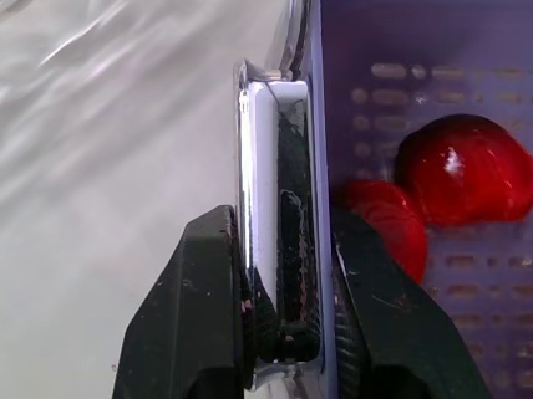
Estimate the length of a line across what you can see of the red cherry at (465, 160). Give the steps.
Physical size ≈ 2.8 cm
Opposite edges: (461, 114), (471, 222)
Size in pixels = √((471 - 461)² + (222 - 114)²) = 108 px
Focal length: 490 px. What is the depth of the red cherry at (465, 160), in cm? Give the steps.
Distance from the camera = focal length · physical size / size in pixels = 490 · 2.8 / 108 = 12.7 cm
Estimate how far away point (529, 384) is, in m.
0.125
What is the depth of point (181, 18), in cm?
15.2
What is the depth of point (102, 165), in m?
0.145
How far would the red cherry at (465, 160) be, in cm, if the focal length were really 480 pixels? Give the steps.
Distance from the camera = focal length · physical size / size in pixels = 480 · 2.8 / 108 = 12.4 cm
